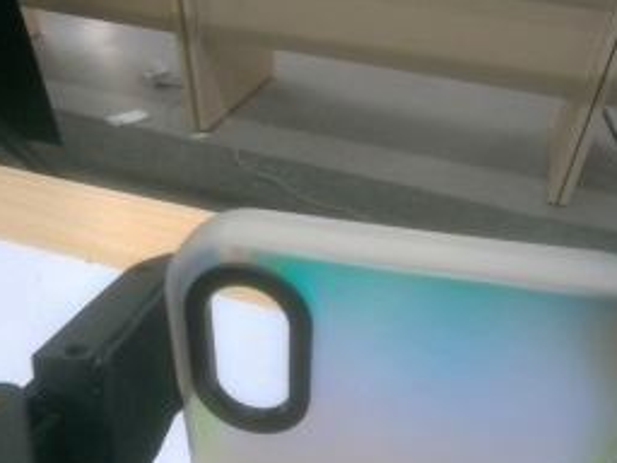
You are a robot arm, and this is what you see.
The vector from the spot at pixel x=191, y=266 to the phone case @ x=425, y=377 has a length of 3.8 cm.
The front-to-back separation from the spot at pixel x=61, y=384 back to the spot at pixel x=121, y=208 is 36.3 cm.
The spot at pixel x=191, y=266 and the spot at pixel x=278, y=167 differ in depth, and the closer of them is the spot at pixel x=191, y=266.
